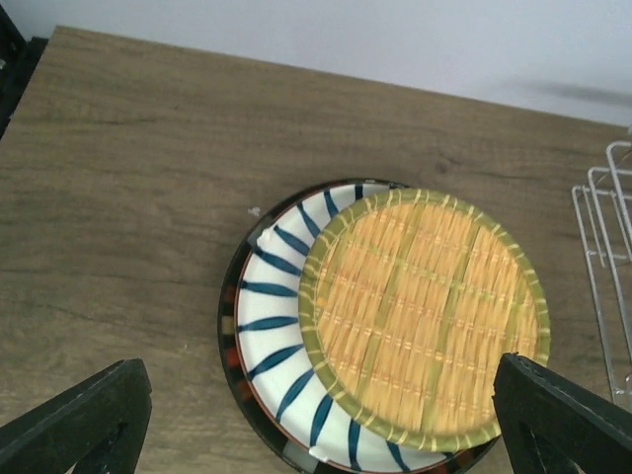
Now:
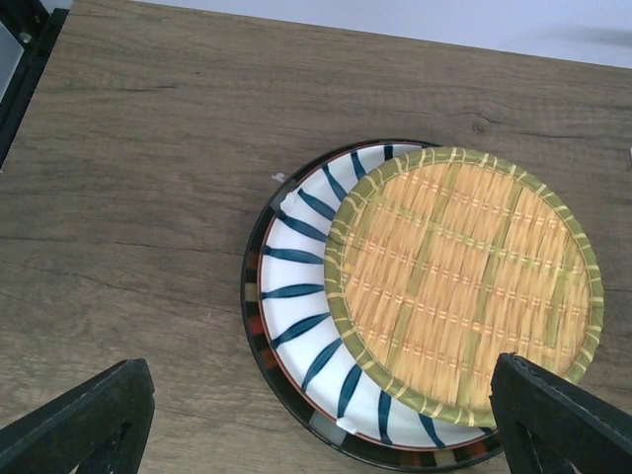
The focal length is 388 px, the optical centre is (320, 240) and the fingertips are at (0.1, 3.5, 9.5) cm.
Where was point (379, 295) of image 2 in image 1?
[349, 328]
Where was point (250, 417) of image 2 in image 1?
[225, 447]
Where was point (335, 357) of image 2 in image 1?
[307, 388]
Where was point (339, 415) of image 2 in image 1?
[311, 444]
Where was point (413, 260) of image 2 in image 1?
[381, 294]
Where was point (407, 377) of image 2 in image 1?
[375, 406]
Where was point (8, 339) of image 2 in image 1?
out of view
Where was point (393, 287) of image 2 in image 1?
[362, 320]
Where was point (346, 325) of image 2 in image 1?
[318, 357]
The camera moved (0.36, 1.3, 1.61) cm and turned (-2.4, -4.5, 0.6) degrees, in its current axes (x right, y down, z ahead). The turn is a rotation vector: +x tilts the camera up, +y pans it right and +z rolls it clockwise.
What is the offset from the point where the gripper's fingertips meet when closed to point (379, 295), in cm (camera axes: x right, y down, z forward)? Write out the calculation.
In image 1: (349, 328)
Lens distortion: small
Corrected for the turn = (349, 328) rotated by (2.4, 4.5, -0.6) degrees = (380, 311)
Parallax in y = 311 − 295 = 16 px
Pixels from centre = 311 − 240 = 71 px
Depth = (focal length × move down − pixels from centre × move ahead) ÷ parallax = (388 × 1.3 − 71 × 1.61) ÷ 16 = (504.4 − 114.31) ÷ 16 = 390.09 ÷ 16 = 24.4 cm
Right of the camera = (x − centre x) × depth ÷ focal length = (379 − 320) × 24.4 ÷ 388 = 3.7 cm
Down from the camera = (y − centre y) × depth ÷ focal length = (295 − 240) × 24.4 ÷ 388 = 3.5 cm
From the fingertips = (right, down, depth) − fingertips = (3.7, 3.5, 24.4) − (0.1, 3.5, 9.5) = (3.6, 0.0, 14.9) cm
Between the fingers? no
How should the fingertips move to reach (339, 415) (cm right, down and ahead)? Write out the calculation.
In image 1: (311, 444)
Lens distortion: small
Corrected for the turn = (311, 444) rotated by (2.4, 4.5, -0.6) degrees = (343, 424)
Parallax in y = 424 − 415 = 9 px, too small to triangulate
Estimated depth ≈ 22.4 cm
Right of the camera = (x − centre x) × depth ÷ focal length = (339 − 320) × 22.4 ÷ 388 = 1.1 cm
Down from the camera = (y − centre y) × depth ÷ focal length = (415 − 240) × 22.4 ÷ 388 = 10.1 cm
From the fingertips = (right, down, depth) − fingertips = (1.1, 10.1, 22.4) − (0.1, 3.5, 9.5) = (1.0, 6.6, 12.9) cm
Between the fingers? no
